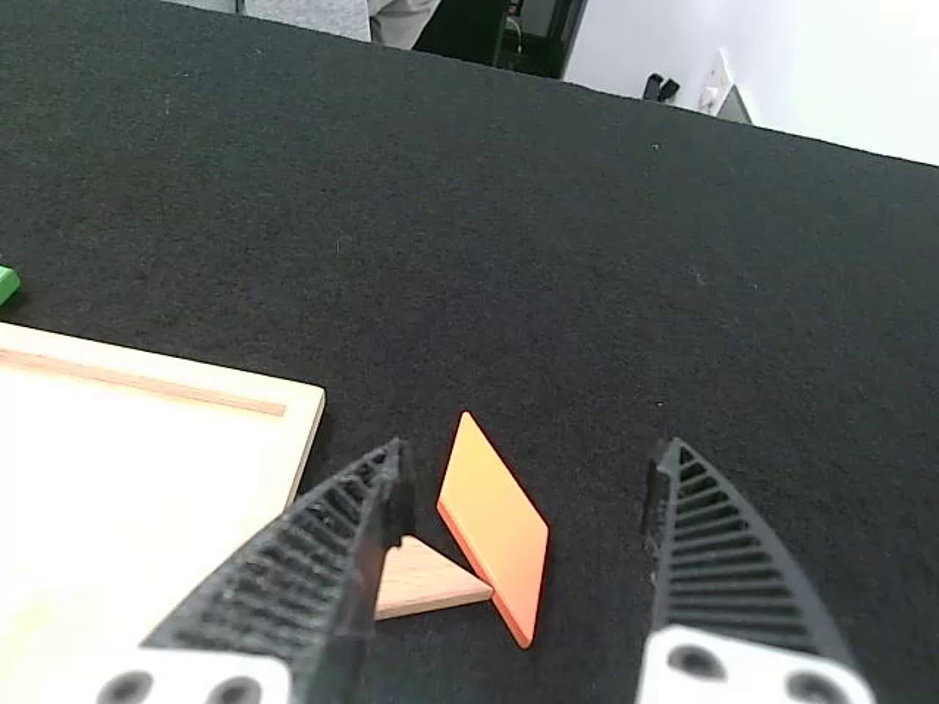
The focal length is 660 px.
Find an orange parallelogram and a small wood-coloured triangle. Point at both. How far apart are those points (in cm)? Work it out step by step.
Orange parallelogram: pixel (492, 530), depth ≈ 19.0 cm
Small wood-coloured triangle: pixel (427, 580), depth ≈ 18.2 cm
Difference in the image plane ≈ 2.1 cm
Depth difference = 19.0 - 18.2 = 0.8 cm
Distance = √(difference in the image plane² + depth difference²) = √(2.1² + 0.8²) = 2.2 cm
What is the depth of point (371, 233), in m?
0.273
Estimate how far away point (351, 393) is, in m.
0.223
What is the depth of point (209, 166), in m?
0.287
